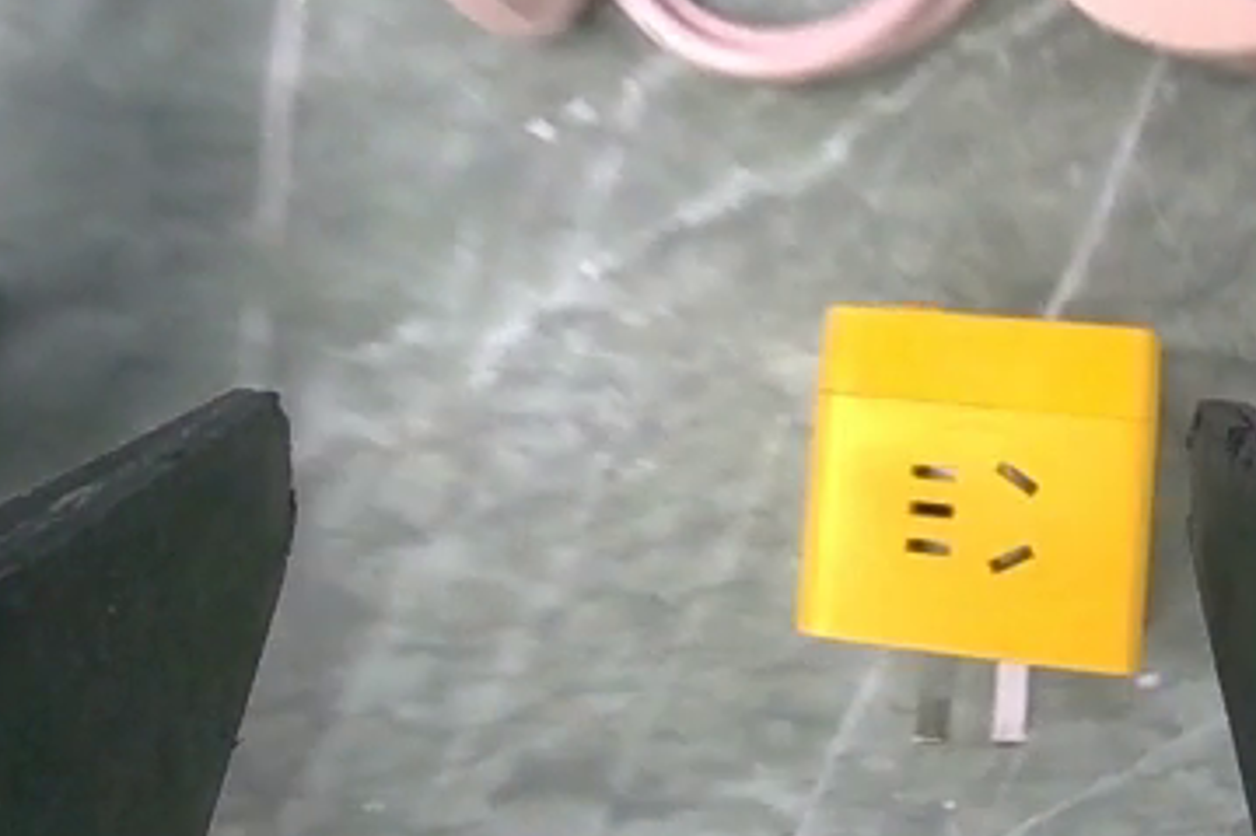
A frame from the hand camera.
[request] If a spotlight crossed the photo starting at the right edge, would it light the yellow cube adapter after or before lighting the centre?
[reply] before
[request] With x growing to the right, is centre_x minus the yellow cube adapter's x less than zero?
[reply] yes
